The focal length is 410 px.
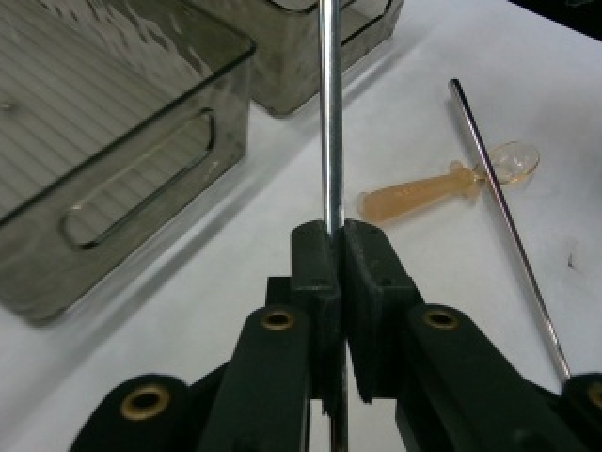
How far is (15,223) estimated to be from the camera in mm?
134

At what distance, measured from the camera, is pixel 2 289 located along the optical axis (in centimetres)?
14.9

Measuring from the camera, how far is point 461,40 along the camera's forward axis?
0.353m

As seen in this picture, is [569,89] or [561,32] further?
[561,32]

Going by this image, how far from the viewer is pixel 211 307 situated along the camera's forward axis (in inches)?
8.01

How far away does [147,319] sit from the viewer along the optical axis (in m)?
0.196

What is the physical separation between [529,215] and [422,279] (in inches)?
3.71

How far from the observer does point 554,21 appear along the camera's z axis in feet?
1.278

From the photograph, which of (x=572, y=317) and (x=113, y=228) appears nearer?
(x=113, y=228)

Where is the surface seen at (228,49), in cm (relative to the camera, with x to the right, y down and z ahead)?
(-3.7, -8.9, 20.6)

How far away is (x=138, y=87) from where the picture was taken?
0.271 meters

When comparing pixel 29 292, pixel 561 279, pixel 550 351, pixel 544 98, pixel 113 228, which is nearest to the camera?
pixel 29 292

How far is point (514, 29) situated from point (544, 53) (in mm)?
38

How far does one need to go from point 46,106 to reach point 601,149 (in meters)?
0.388

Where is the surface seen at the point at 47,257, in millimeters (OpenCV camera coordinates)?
(-99, 12, 158)

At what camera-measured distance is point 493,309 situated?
224 millimetres

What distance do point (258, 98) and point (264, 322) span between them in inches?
9.05

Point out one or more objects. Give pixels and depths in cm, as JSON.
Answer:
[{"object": "metal rod", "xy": [330, 113], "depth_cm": 9.2}, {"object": "plastic spoon", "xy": [427, 191], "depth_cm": 24.8}]
